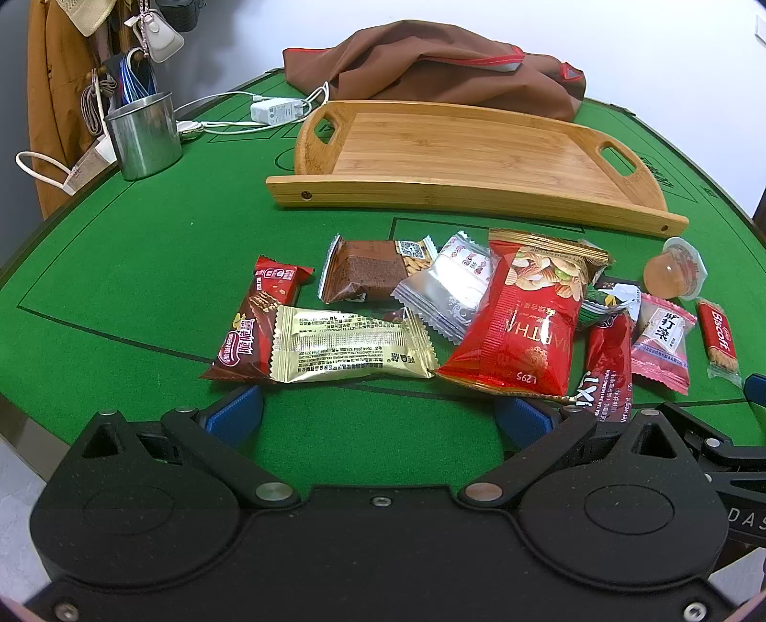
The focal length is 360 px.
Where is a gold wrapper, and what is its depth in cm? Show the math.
Location: (315, 344)
Endpoints: (273, 344), (432, 349)
Size in pixels = sqrt((432 - 273)**2 + (349 - 344)**2) = 159 px
Real size ~ 7.6 cm
Depth = focal length * real size / size in pixels = 360 * 7.6 / 159 = 17.2 cm
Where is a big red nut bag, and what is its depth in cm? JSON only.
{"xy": [514, 348], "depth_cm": 13.2}
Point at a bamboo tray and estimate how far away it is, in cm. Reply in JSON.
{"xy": [389, 154], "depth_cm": 32.8}
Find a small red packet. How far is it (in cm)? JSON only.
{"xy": [243, 357], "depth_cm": 15.6}
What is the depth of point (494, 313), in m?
0.142
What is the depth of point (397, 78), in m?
0.413
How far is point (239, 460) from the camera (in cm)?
6.9
